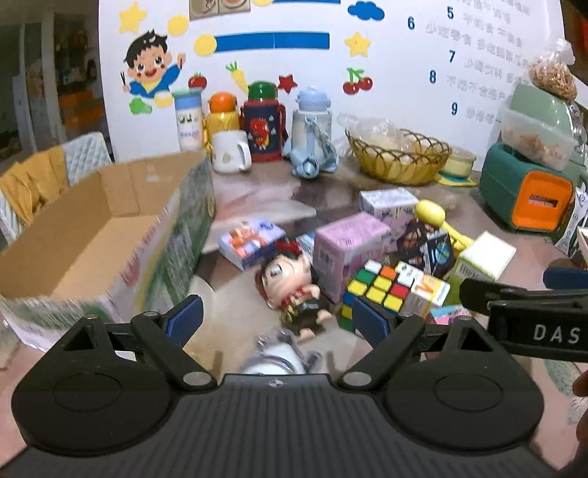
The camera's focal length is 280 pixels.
depth to the surface at (300,186) (metres) = 0.53
depth to the surface at (229,39) (metres) = 0.57
depth to the surface at (299,75) (metres) = 0.62
depth to the surface at (48,170) (metres) = 0.47
